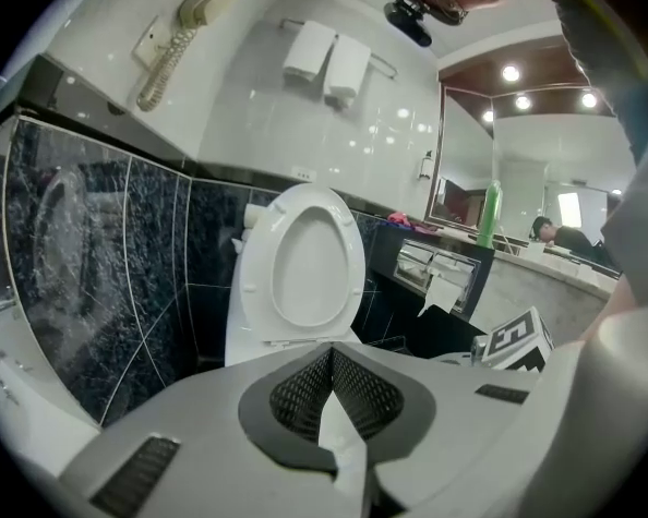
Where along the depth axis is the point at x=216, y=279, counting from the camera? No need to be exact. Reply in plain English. The point at x=216, y=279 sits about 0.60 m away.
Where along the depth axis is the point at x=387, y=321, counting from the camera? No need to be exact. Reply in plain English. The point at x=387, y=321 sits about 1.05 m away.
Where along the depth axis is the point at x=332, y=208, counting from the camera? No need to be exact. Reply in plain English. The point at x=332, y=208 sits about 0.45 m away.
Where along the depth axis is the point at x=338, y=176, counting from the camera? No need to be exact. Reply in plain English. The point at x=338, y=176 sits about 0.66 m away.
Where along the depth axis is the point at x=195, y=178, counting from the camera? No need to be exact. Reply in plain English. The point at x=195, y=178 sits about 0.47 m away.
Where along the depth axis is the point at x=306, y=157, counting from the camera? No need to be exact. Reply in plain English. The point at x=306, y=157 sits about 0.59 m away.
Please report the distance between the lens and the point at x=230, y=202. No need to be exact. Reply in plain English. It's about 0.54 m away.
